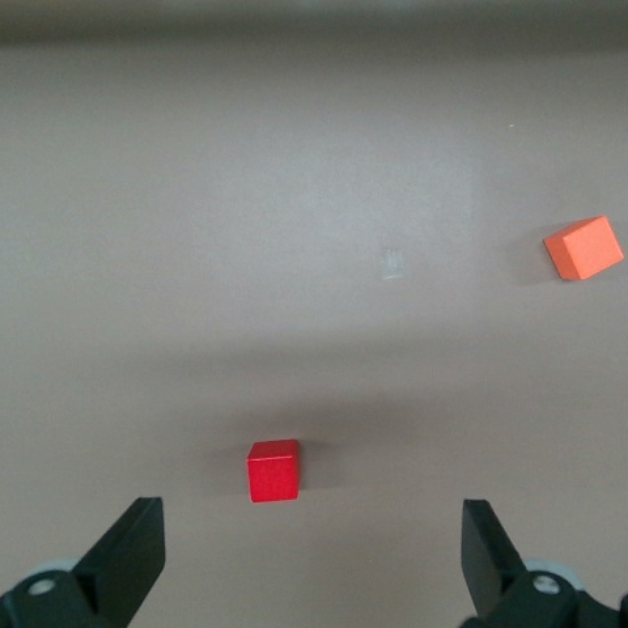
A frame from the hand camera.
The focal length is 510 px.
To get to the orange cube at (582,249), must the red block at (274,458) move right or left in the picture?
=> Right
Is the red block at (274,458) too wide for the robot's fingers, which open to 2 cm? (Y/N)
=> Y
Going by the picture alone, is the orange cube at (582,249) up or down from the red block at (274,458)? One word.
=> Up
